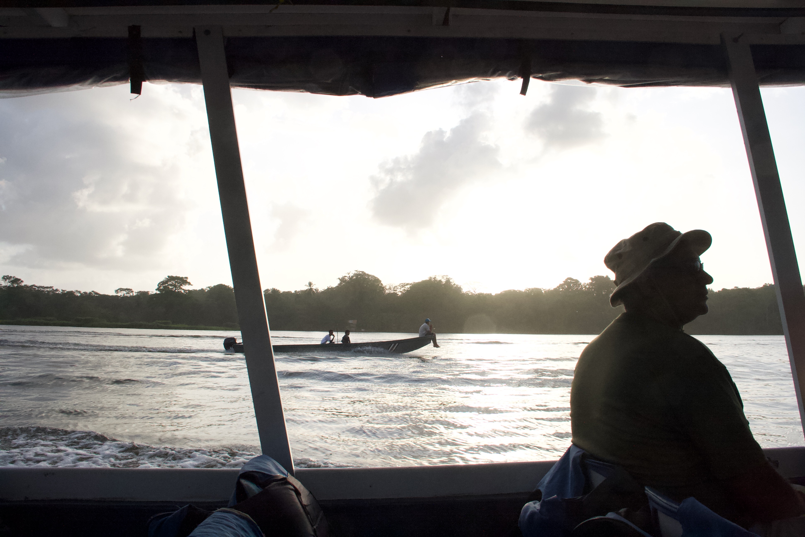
The bucket hat at (x=649, y=252) lies at roughly 1.27 m from the camera.
